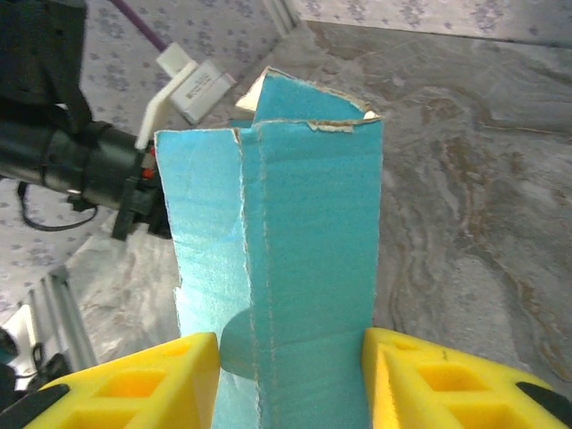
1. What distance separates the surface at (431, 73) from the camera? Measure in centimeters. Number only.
49.7
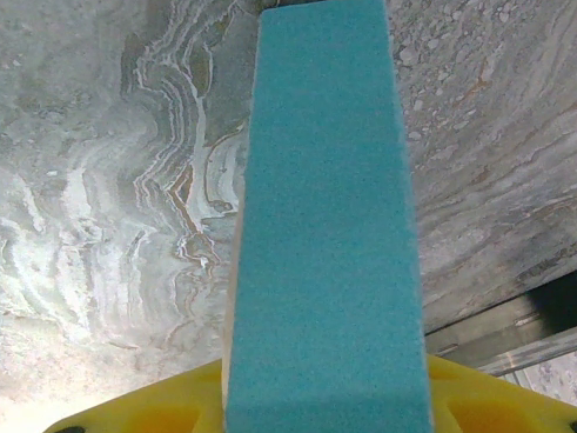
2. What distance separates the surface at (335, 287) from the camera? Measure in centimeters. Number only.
6.7
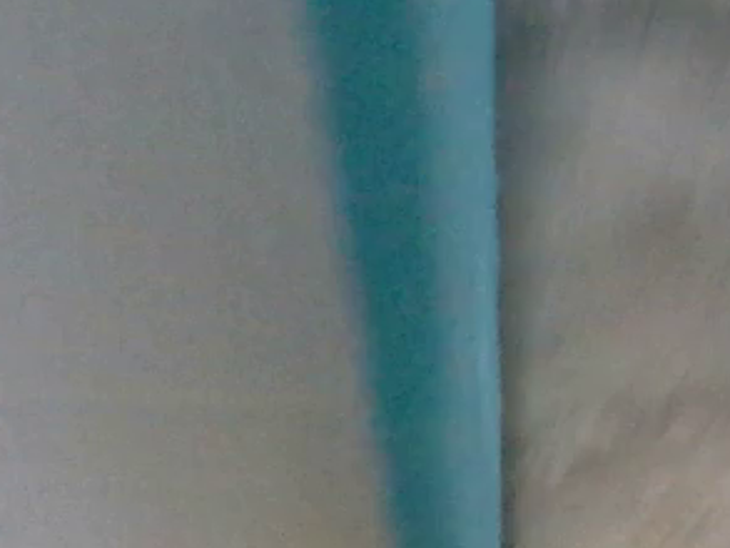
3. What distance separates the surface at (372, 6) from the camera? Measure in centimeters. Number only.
6.2
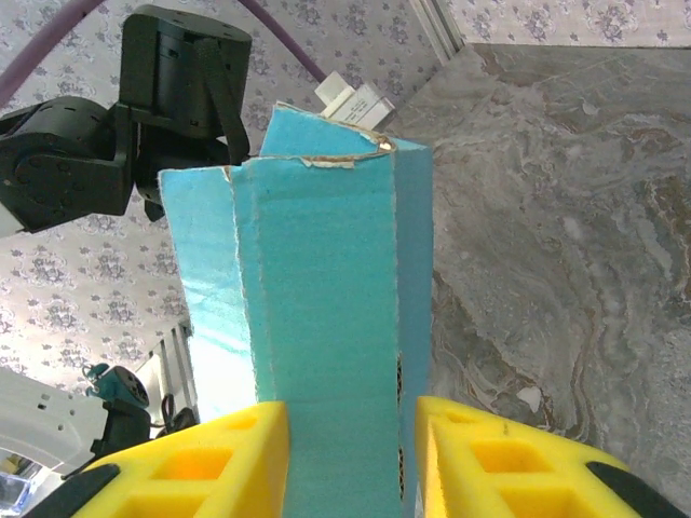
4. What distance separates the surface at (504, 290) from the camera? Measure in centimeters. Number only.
42.8
